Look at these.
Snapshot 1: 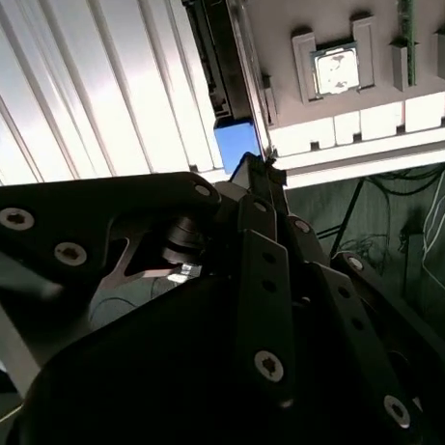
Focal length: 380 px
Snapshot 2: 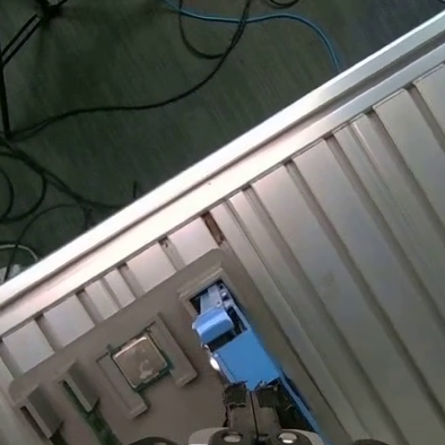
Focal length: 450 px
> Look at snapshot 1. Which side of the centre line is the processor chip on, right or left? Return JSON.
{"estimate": "right"}
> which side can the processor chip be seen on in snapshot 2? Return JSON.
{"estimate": "left"}
